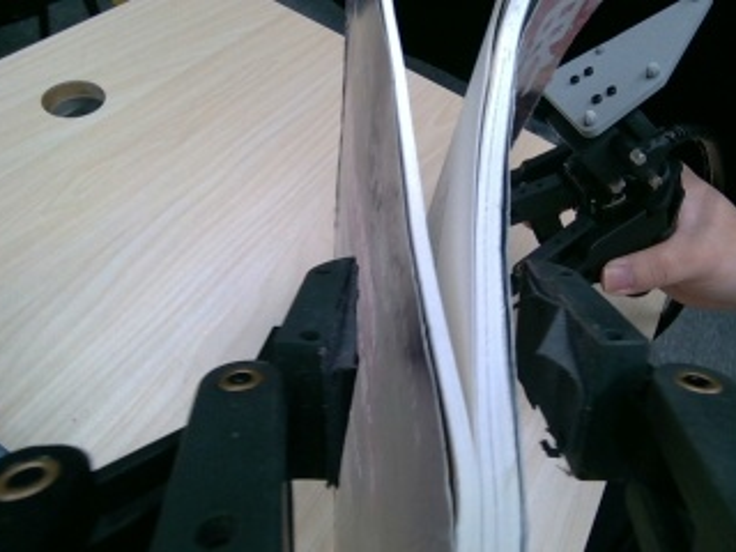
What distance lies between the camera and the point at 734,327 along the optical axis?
43.43 inches

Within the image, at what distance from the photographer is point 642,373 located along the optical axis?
0.073m

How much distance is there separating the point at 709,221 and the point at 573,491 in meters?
0.179

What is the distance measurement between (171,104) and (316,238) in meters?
0.194

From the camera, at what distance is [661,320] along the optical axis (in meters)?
0.389

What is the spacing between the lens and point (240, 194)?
1.333ft

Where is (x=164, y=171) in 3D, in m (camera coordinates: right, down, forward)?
(-0.163, -0.084, 0.412)

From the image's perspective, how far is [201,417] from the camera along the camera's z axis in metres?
0.065

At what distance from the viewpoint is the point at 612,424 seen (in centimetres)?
7.5

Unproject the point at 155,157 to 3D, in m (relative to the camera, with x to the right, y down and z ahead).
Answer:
(-0.174, -0.097, 0.419)

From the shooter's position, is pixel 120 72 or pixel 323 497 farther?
pixel 120 72

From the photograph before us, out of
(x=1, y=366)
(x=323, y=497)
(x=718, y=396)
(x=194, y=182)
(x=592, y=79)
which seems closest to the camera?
(x=718, y=396)

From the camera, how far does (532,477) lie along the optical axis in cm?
30.6

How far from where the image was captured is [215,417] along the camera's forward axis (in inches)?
2.57

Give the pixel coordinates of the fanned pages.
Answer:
(428, 346)

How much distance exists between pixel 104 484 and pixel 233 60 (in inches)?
19.85

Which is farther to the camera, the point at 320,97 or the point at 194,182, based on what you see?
the point at 320,97

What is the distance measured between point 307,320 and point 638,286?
8.94 inches
